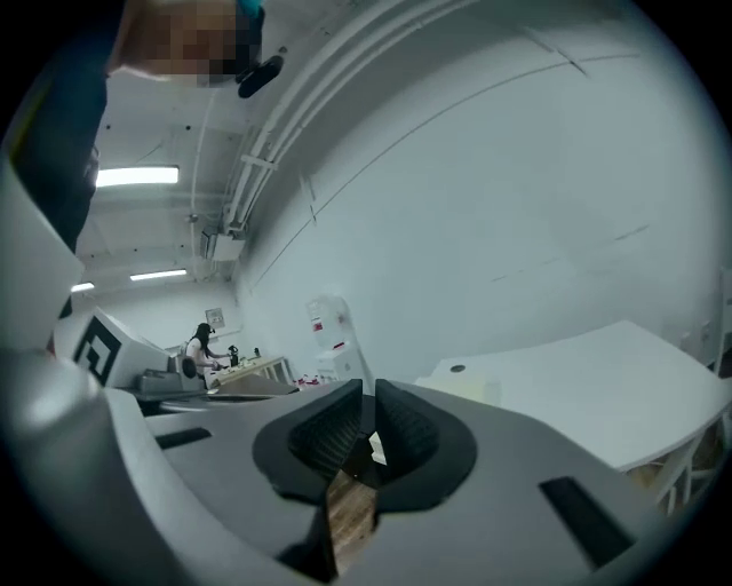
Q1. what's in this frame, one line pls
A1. A fisheye view over a grey and black gripper in a white-walled room, with a white table to the right and a long-haired person at a workbench in the background.

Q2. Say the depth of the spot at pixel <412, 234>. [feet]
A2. 3.4 feet

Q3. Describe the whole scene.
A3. A wide fisheye view shows a grey gripper with dark jaws filling the bottom of the frame, and part of a person up close at the upper left. Behind it is a white-walled room with ceiling pipes and strip lights, and an empty-looking white table on the right. In the background on the left, a person with long dark hair is at a table with small items on it.

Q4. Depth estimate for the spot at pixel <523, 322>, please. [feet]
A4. 2.3 feet

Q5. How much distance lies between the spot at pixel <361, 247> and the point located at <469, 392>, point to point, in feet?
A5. 3.7 feet

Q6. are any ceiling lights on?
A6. Yes, they're lit.

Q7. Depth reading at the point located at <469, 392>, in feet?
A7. 1.6 feet

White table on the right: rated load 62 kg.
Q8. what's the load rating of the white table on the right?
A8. 62 kg

